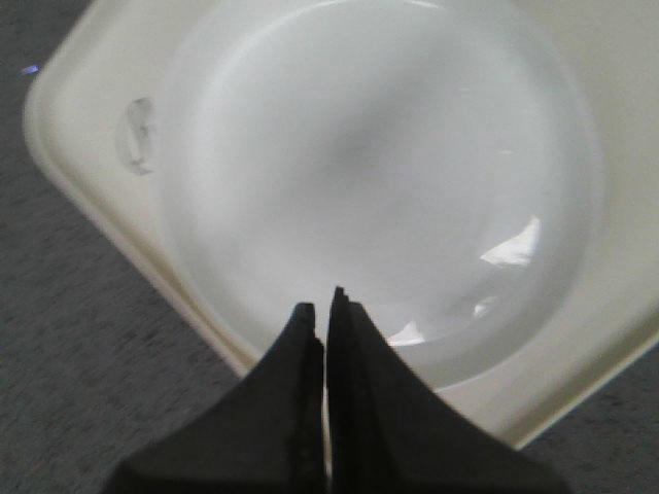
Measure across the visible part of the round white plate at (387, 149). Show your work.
Real size ≈ 19.8 cm
Opposite edges: (160, 193), (596, 193)
Size in pixels = 596 − 160 = 436 px
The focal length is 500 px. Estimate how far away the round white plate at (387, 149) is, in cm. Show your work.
Distance from the camera = focal length × real size ÷ size in pixels = 500 × 19.8 ÷ 436 = 22.7 cm
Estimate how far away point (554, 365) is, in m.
0.217
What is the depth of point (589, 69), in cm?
21.2
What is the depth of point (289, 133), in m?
0.234
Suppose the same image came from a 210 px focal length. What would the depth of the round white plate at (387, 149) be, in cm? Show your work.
Distance from the camera = focal length × real size ÷ size in pixels = 210 × 19.8 ÷ 436 = 9.5 cm
